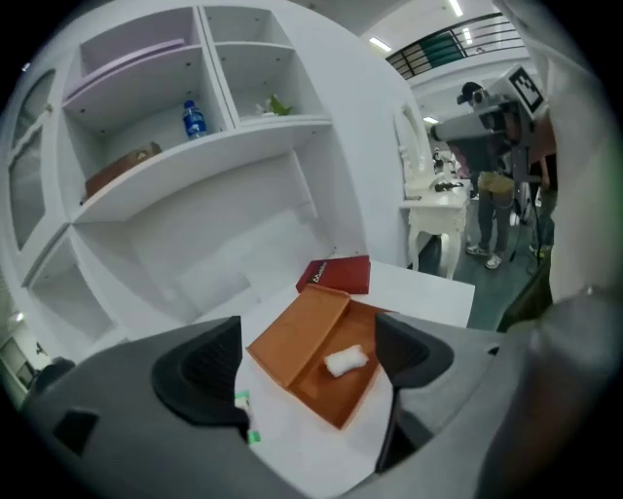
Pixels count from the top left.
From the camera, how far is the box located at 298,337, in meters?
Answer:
Roughly 0.286 meters.
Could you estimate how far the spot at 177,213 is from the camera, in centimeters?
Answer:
Roughly 38.9 centimeters.
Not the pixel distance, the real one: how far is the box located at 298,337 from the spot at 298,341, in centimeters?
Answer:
Roughly 0.9 centimeters.
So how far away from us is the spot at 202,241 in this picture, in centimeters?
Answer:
Roughly 45.1 centimeters.
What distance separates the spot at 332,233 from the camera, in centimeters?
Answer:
Roughly 65.9 centimeters.
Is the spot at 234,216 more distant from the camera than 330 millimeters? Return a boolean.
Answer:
True
